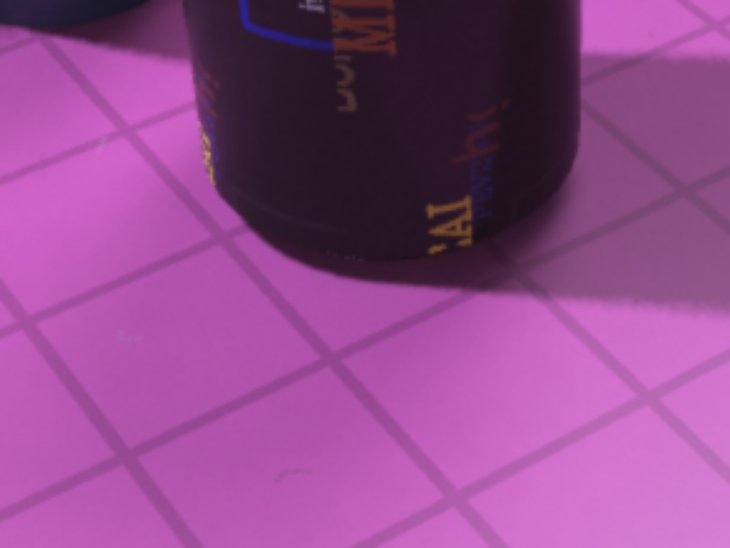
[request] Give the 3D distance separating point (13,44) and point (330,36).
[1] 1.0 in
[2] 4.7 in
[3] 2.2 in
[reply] 2
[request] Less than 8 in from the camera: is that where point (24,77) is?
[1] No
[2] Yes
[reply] 1
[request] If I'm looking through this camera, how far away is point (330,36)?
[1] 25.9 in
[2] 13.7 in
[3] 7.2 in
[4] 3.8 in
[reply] 2
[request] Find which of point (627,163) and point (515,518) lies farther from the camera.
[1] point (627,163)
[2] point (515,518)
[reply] 1
